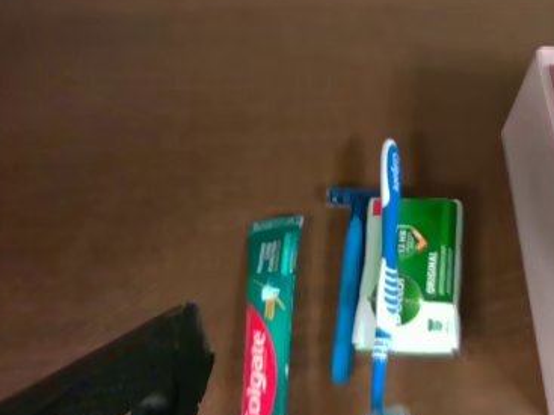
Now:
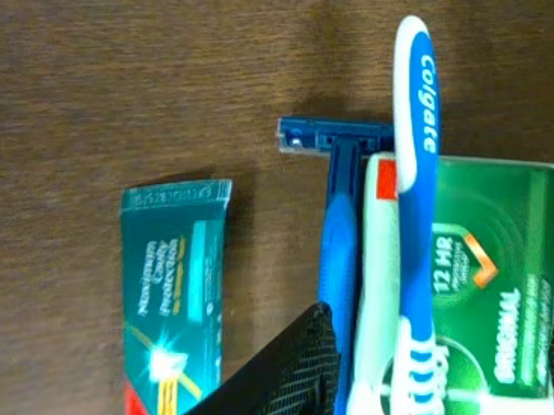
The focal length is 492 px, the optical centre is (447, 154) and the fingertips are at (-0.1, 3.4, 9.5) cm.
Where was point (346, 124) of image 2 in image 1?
[359, 190]
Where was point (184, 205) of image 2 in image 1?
[280, 227]
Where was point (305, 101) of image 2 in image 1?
[339, 183]
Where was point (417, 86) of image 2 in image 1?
[390, 165]
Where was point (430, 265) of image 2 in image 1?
[395, 241]
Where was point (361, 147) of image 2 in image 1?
[366, 198]
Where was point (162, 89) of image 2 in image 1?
[271, 180]
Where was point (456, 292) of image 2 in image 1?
[408, 253]
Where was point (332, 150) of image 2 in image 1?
[352, 200]
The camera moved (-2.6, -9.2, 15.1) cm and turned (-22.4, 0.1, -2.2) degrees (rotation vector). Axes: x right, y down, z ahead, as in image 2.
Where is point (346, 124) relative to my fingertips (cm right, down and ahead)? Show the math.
In image 1: (359, 190)
Lens distortion: small
With the camera's turn undone = (359, 190) rotated by (22.4, -0.1, 2.2) degrees = (356, -12)
Parallax in y = -12 - 124 = -136 px
Pixels from centre = -12 - 154 = -166 px
Depth = (focal length × move down - pixels from centre × move ahead) / parallax = (492 × (-9.2) - (-166) × 15.1) / (-136) = (-4526.4 - (-2506.6)) / (-136) = -2019.8 / (-136) = 14.9 cm
Right of the camera = (x - centre x) × depth / focal length = (346 - 447) × 14.9 / 492 = -3.1 cm
Down from the camera = (y - centre y) × depth / focal length = (124 - 154) × 14.9 / 492 = -0.9 cm
From the fingertips = (right, down, depth) - fingertips = (-3.1, -0.9, 14.9) - (-0.1, 3.4, 9.5) = (-3.0, -4.3, 5.4) cm
Is that point where the fingertips would close? no
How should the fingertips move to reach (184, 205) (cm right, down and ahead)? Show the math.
In image 1: (280, 227)
Lens distortion: small
With the camera's turn undone = (280, 227) rotated by (22.4, -0.1, 2.2) degrees = (276, 25)
Parallax in y = 25 - 205 = -180 px
Pixels from centre = 25 - 154 = -129 px
Depth = (focal length × move down - pixels from centre × move ahead) / parallax = (492 × (-9.2) - (-129) × 15.1) / (-180) = (-4526.4 - (-1947.9)) / (-180) = -2578.5 / (-180) = 14.3 cm
Right of the camera = (x - centre x) × depth / focal length = (184 - 447) × 14.3 / 492 = -7.6 cm
Down from the camera = (y - centre y) × depth / focal length = (205 - 154) × 14.3 / 492 = 1.5 cm
From the fingertips = (right, down, depth) - fingertips = (-7.6, 1.5, 14.3) - (-0.1, 3.4, 9.5) = (-7.5, -1.9, 4.8) cm
Is that point where the fingertips would close? no
